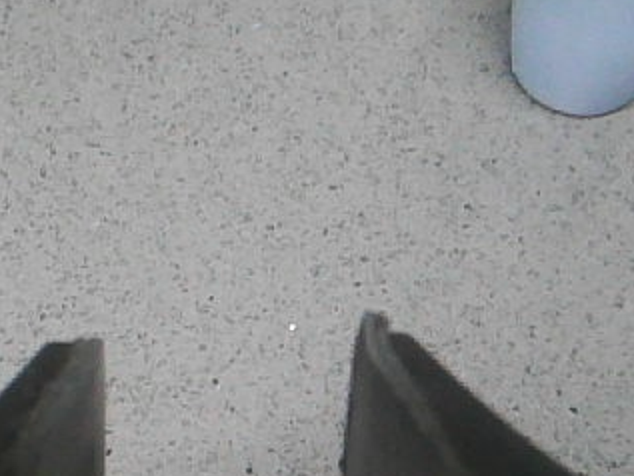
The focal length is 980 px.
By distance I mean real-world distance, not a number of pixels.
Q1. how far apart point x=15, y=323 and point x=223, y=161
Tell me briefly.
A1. 10.5 cm

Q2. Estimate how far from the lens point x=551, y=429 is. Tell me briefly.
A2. 35.3 cm, roughly.

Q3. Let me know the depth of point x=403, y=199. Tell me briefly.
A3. About 39.5 cm from the camera.

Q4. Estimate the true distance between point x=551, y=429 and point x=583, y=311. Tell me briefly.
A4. Roughly 4.8 cm.

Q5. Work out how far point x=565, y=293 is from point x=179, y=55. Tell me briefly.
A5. Just about 18.8 cm.

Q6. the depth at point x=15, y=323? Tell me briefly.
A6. Depth: 35.5 cm.

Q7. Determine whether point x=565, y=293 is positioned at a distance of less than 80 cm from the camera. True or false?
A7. true

